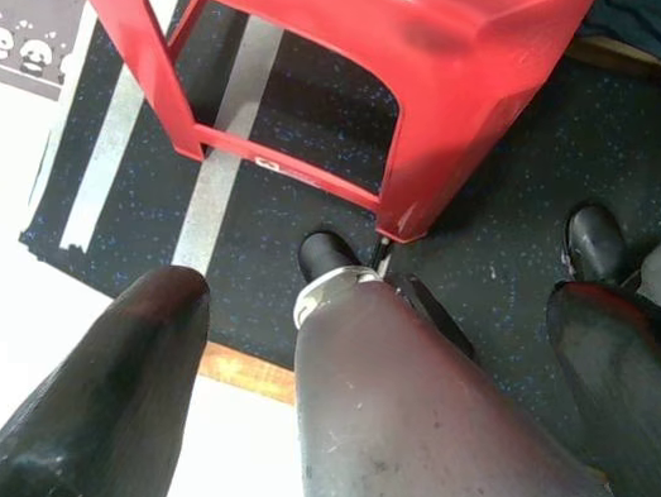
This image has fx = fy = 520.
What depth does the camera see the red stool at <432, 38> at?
21.1 centimeters
